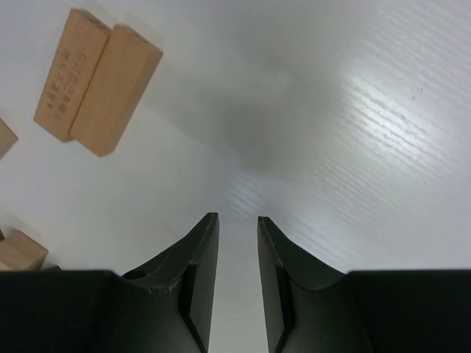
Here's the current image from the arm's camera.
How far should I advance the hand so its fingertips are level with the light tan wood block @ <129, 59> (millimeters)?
Looks like 70 millimeters.
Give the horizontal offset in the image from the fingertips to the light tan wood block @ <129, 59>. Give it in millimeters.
Maybe 56 millimeters to the left.
